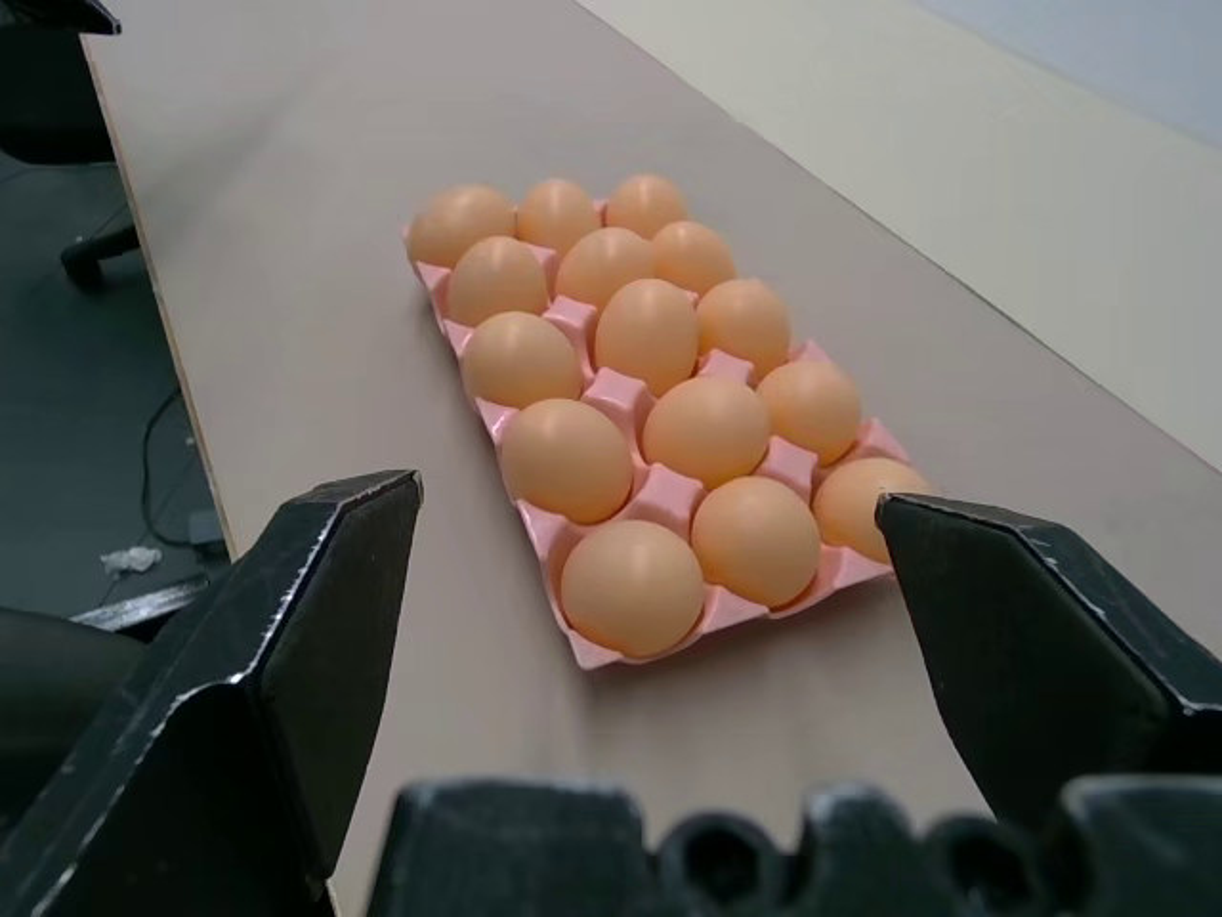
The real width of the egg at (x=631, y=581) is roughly 41 mm.
